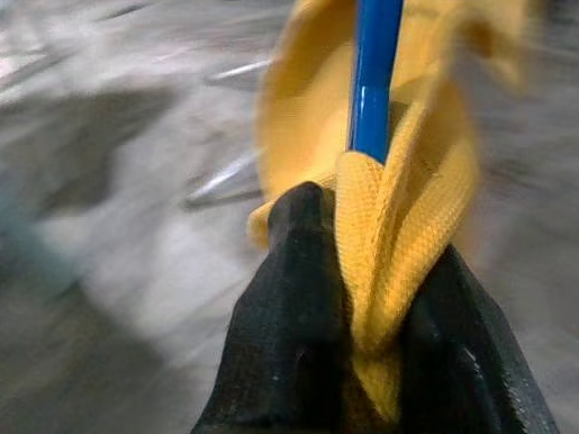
The camera's distance to pixel (x=150, y=321) comes out to 0.897 m.
In camera coordinates, pixel (x=17, y=394) has a depth of 0.851 m.
The distance between the lens and pixel (x=41, y=225) is 1.041 m.
